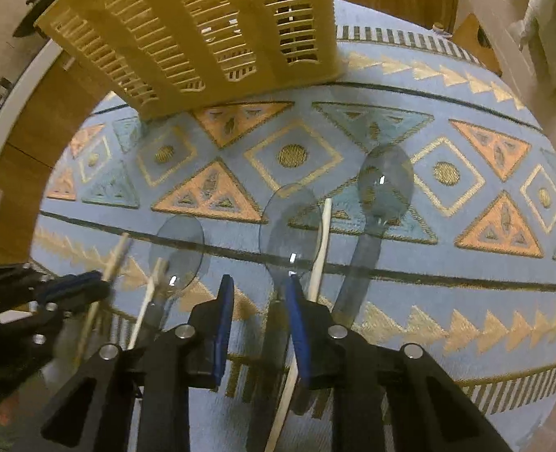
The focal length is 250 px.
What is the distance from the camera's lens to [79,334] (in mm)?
163

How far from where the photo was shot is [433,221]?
5.17 inches

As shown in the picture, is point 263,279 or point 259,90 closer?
point 263,279

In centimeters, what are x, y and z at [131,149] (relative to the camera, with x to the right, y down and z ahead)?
(-13.3, -7.0, 19.5)

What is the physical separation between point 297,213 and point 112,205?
0.517ft

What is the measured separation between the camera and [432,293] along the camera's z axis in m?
0.122

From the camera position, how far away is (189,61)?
0.457ft

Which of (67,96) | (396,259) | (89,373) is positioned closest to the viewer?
(89,373)

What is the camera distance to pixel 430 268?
126 millimetres

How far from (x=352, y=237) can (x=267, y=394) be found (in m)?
0.105

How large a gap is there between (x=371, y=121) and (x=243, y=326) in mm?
156

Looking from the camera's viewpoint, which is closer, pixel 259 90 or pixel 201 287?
pixel 201 287

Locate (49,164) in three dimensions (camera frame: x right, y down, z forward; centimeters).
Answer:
(-57.6, -15.6, 42.9)

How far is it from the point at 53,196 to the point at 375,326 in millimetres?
355

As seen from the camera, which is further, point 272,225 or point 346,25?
point 346,25

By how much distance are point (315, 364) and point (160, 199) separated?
0.157 meters

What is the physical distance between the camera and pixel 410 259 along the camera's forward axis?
13.0 centimetres

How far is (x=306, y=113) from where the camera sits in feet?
0.543

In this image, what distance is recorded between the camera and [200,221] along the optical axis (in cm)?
16.2

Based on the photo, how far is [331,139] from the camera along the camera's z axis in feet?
0.515

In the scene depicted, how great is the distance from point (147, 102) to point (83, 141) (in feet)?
0.427

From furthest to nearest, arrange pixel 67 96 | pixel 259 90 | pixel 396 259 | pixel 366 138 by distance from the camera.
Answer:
pixel 67 96, pixel 259 90, pixel 366 138, pixel 396 259

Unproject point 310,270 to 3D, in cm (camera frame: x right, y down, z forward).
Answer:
(1.8, 2.5, 14.0)
